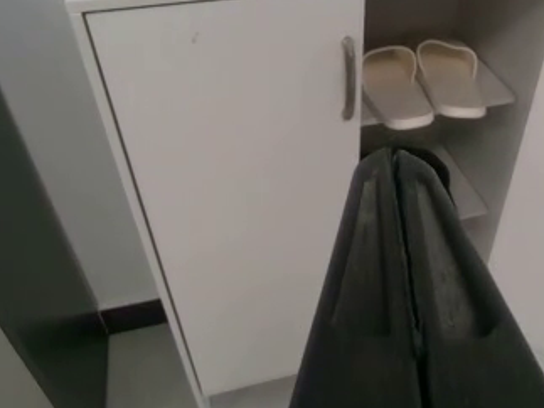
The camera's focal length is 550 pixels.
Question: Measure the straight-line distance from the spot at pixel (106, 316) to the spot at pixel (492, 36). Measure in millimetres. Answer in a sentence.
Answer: Going straight from the spot at pixel (106, 316) to the spot at pixel (492, 36) covers 867 millimetres.

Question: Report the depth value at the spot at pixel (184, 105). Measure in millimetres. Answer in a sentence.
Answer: The distance from the camera to the spot at pixel (184, 105) is 550 millimetres.

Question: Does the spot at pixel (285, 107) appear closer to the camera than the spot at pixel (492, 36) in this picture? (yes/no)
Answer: yes

